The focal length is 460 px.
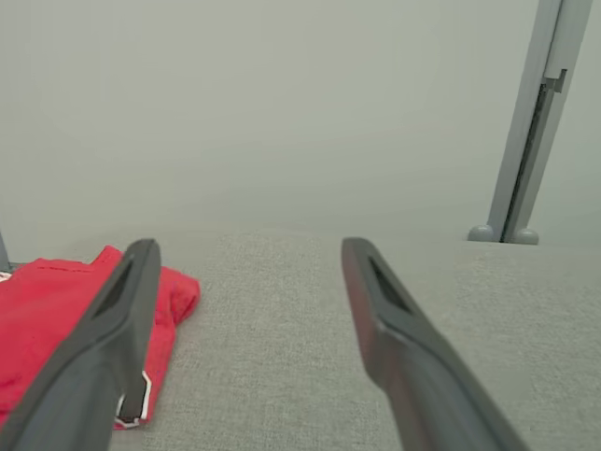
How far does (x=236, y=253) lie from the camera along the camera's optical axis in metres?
0.449

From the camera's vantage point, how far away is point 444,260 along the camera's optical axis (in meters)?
0.451

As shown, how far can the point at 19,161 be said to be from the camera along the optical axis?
0.836m

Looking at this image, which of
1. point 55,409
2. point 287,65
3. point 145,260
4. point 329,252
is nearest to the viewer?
point 55,409

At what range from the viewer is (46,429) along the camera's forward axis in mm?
58

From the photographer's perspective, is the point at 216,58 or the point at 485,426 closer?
the point at 485,426

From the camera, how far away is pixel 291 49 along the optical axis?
721 millimetres

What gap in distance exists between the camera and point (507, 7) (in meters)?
0.677

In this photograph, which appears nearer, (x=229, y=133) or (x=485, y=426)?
(x=485, y=426)

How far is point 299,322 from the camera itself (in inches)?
13.67

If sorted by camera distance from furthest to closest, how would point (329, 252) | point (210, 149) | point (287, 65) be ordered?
point (210, 149)
point (287, 65)
point (329, 252)

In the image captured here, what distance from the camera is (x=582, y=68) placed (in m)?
0.704

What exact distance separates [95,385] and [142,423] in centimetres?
22.0

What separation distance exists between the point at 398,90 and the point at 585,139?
306mm

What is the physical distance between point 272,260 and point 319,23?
1.429 ft

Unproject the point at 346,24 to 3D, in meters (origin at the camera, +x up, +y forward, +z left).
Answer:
(0.306, 0.701, -0.070)

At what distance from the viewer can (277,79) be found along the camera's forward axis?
2.436 ft

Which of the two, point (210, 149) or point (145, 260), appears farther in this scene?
point (210, 149)

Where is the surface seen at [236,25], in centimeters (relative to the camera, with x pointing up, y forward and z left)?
(31.4, 70.9, 10.0)

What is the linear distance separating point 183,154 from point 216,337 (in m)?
0.546

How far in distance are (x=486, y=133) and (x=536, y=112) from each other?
0.085 m

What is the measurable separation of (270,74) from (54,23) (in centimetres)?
37.1

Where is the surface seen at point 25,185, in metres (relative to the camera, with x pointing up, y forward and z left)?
(0.079, 0.860, 0.544)
